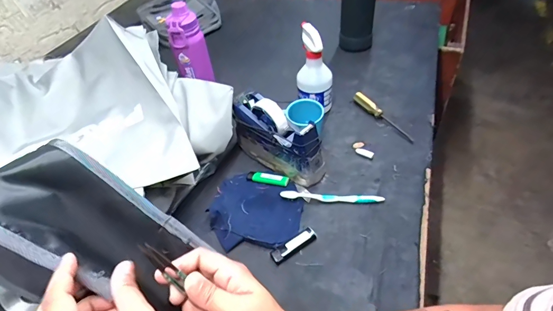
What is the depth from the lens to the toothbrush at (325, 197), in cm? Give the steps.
Edges: (280, 195), (383, 201)
Real size parallel to the image plane ~ 18.6 cm
Apparent size = sqrt((383 - 280)**2 + (201 - 195)**2) = 103 px
Focal length ~ 340 px
Distance = focal length * real size / apparent size = 340 * 18.6 / 103 = 61.4 cm
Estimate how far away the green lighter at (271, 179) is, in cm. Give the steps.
Edges: (247, 175), (289, 181)
Real size parallel to the image plane ~ 8.2 cm
Apparent size = sqrt((289 - 247)**2 + (181 - 175)**2) = 42 px
Distance = focal length * real size / apparent size = 340 * 8.2 / 42 = 66.4 cm
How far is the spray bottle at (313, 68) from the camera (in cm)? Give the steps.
Edges: (303, 21), (325, 112)
Real size parallel to the image plane ~ 20.5 cm
Apparent size = sqrt((325 - 303)**2 + (112 - 21)**2) = 94 px
Distance = focal length * real size / apparent size = 340 * 20.5 / 94 = 74.1 cm
